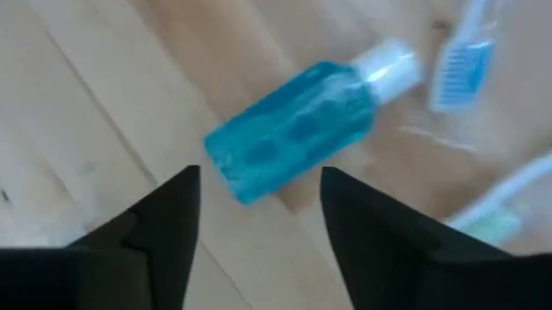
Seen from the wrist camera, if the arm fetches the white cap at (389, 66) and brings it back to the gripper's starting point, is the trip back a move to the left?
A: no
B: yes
B
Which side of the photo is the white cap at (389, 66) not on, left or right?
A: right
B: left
B
